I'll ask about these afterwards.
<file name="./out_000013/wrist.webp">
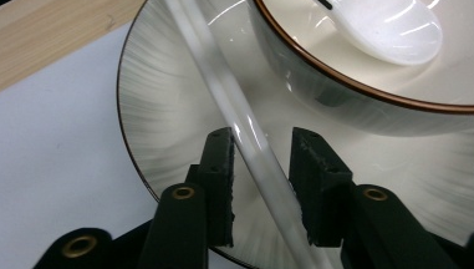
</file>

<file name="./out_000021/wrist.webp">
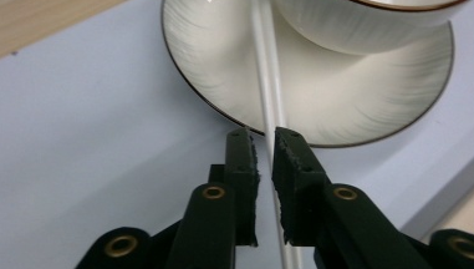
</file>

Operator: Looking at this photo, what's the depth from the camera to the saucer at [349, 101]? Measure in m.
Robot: 0.172 metres
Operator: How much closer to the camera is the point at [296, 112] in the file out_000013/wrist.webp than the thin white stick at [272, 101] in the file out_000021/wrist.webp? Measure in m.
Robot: 0.028 metres
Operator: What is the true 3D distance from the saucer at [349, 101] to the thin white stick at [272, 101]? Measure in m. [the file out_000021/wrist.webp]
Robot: 0.049 metres
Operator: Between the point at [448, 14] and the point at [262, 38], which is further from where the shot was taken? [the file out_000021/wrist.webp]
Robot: the point at [262, 38]
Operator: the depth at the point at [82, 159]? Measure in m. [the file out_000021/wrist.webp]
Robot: 0.162 metres
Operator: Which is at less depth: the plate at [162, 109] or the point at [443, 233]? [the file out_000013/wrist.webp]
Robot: the point at [443, 233]
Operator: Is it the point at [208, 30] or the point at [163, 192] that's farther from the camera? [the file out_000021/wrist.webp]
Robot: the point at [208, 30]
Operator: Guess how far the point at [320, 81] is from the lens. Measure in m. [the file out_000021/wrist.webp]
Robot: 0.179 metres
